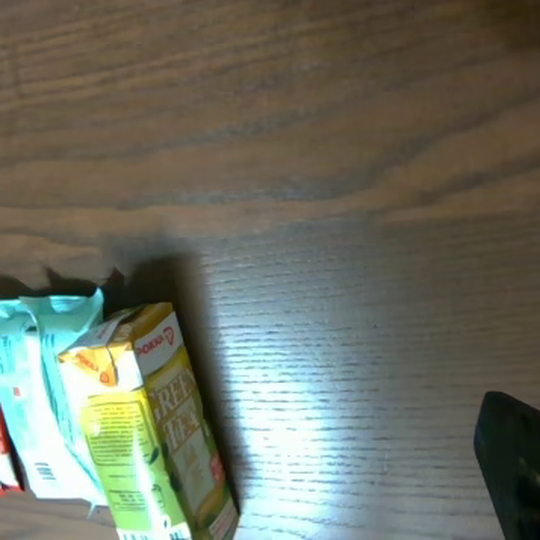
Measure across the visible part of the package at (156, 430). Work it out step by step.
Physical span ≈ 5.8 cm
Edge pixels: (90, 451), (203, 416)
Span in pixels = √((203 - 90)² + (451 - 416)²) = 118 px
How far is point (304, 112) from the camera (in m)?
0.217
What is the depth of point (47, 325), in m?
0.249
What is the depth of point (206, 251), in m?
0.244
